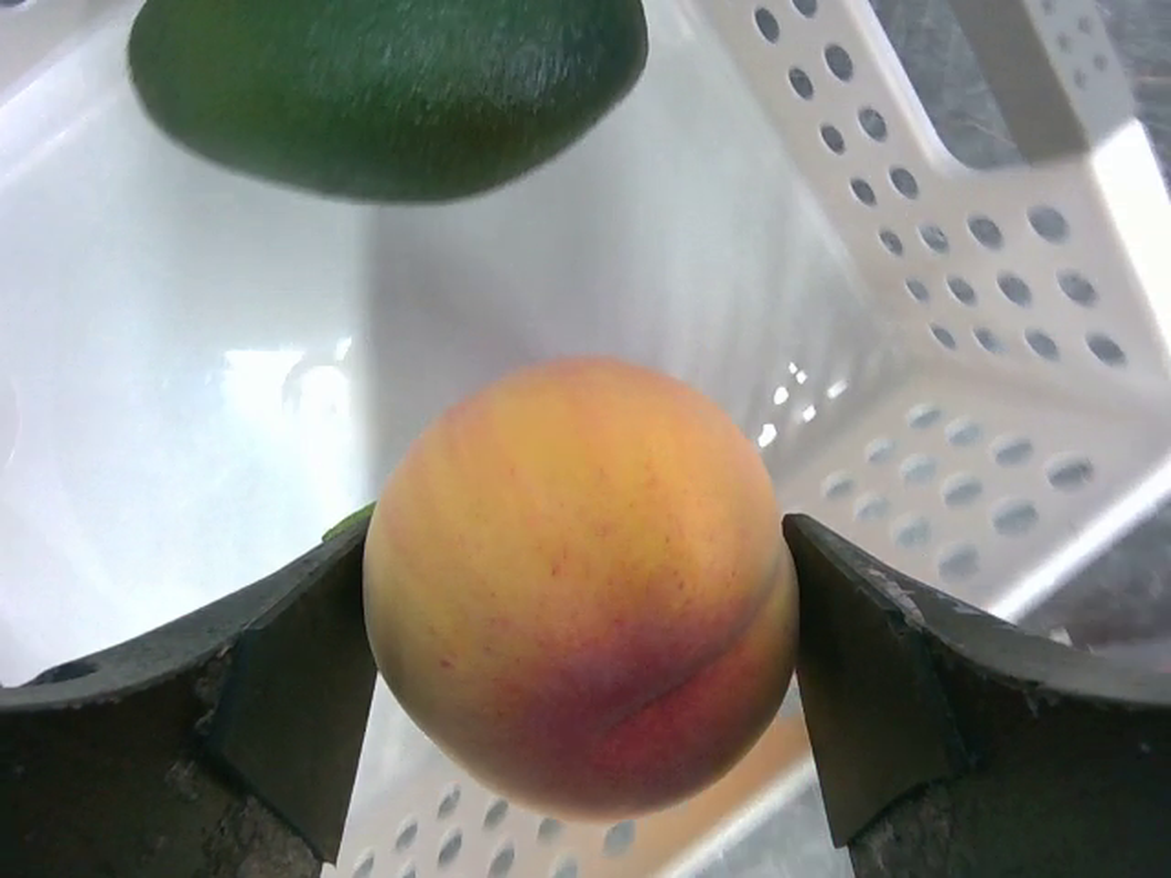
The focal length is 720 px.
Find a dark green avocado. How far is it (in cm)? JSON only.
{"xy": [343, 99], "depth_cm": 11.9}
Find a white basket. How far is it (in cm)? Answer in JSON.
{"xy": [229, 348], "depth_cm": 17.0}
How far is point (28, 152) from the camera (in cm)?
15.3
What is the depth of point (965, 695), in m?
0.07
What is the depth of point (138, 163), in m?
0.16
